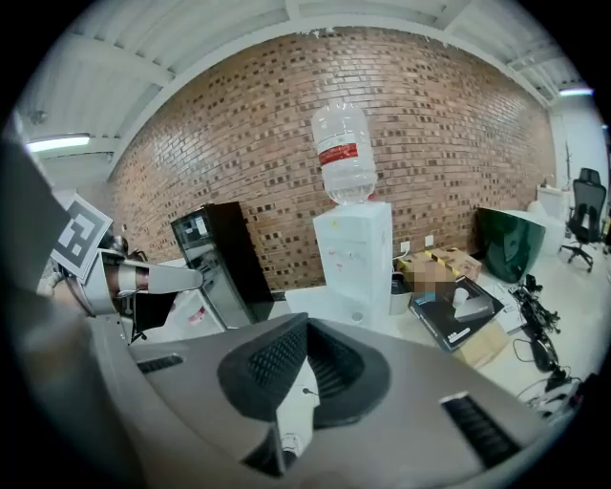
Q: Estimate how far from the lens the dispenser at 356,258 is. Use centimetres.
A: 58.6 centimetres
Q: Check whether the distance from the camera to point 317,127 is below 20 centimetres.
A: no
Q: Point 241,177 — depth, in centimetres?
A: 98.9 centimetres
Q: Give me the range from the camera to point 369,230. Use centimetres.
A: 48.6 centimetres
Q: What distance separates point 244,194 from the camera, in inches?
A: 40.9 inches
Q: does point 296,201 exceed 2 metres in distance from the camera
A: no
